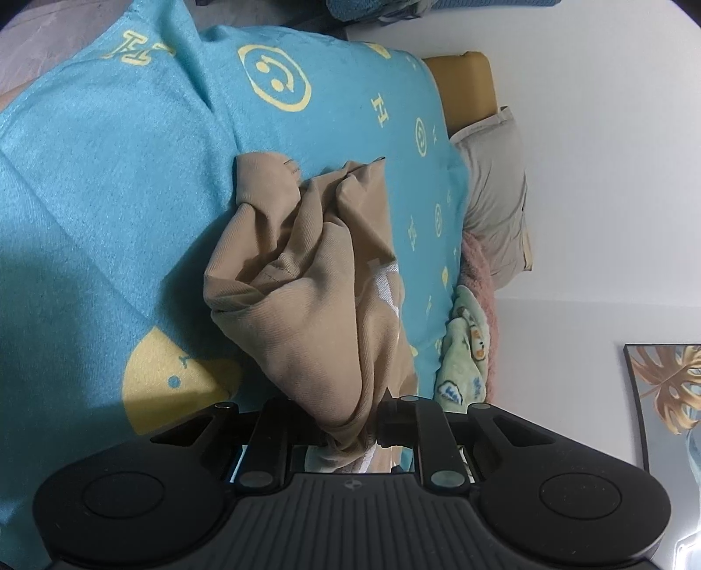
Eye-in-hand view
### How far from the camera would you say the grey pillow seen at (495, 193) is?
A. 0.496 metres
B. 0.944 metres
B

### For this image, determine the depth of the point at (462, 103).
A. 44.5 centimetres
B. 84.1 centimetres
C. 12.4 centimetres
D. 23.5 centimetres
B

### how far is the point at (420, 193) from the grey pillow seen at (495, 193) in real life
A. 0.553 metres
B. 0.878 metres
A

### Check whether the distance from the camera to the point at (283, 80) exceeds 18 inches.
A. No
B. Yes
A

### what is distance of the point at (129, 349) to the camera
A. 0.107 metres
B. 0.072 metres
A

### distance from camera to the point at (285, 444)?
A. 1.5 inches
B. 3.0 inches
B

